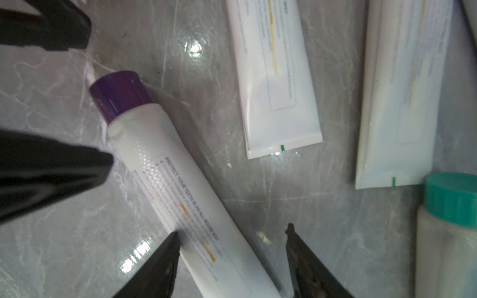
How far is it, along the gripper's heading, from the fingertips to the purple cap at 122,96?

0.030 m

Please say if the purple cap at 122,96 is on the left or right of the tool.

left

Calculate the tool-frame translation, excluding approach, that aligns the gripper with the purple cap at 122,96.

left 0.061 m, then up 0.069 m

